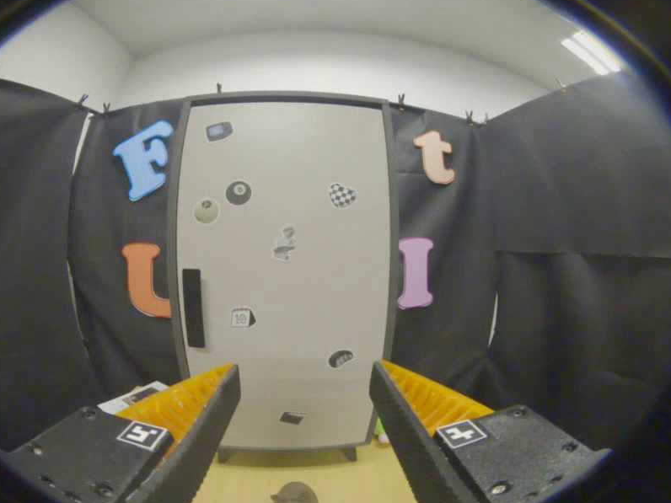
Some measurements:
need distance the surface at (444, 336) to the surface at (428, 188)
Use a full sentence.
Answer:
The distance separating the surface at (444, 336) and the surface at (428, 188) is roughly 71.0 centimetres.
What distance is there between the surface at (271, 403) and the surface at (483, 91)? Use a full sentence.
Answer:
As the crow flies, the surface at (271, 403) to the surface at (483, 91) is 190.1 centimetres.
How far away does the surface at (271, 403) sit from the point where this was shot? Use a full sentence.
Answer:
The surface at (271, 403) has a depth from the camera of 42.8 centimetres.
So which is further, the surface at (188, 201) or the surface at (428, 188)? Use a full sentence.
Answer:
Measured from the camera, the farther of the surface at (188, 201) and the surface at (428, 188) is the surface at (428, 188).
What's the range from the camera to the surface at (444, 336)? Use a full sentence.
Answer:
From where the picture was taken, the surface at (444, 336) is about 107.6 centimetres away.
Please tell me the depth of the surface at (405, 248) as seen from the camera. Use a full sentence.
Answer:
The camera's distance to the surface at (405, 248) comes out to 103.2 centimetres.
